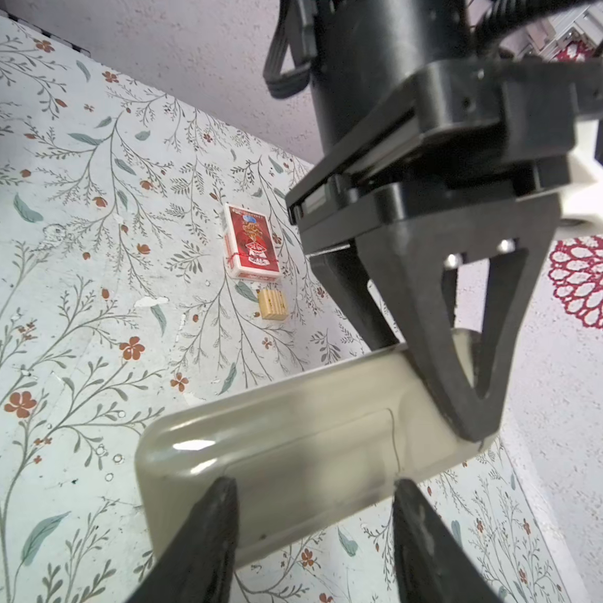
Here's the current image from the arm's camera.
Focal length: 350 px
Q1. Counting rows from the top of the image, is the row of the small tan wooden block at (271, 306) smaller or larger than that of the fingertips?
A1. Smaller

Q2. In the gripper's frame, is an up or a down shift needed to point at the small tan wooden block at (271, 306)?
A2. Down

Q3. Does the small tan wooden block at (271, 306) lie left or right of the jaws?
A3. Left

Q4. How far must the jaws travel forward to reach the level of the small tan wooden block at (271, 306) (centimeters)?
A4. About 28.6cm

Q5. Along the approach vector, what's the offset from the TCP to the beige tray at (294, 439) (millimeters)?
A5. About 14mm

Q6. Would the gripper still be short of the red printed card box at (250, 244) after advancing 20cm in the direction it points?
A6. Yes

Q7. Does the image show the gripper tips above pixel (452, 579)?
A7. Yes

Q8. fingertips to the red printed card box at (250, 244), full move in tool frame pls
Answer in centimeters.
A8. 7.0cm left, 4.0cm down and 32.8cm forward

